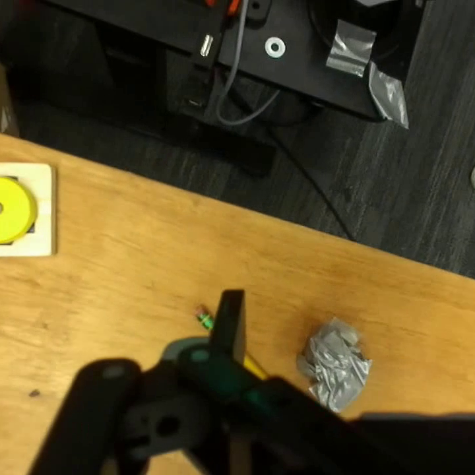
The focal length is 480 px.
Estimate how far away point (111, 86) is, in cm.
112.8
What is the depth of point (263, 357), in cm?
31.8
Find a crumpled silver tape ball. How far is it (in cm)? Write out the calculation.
Position in the image: (338, 367)
Endpoints: (309, 337), (361, 390)
Size in the image = √((361 − 309)² + (390 − 337)²) = 74 px
Actual size ≈ 4.7 cm
Depth = focal length × actual size ÷ size in the image = 480 × 4.7 ÷ 74 = 30.5 cm
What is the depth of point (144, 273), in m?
0.302
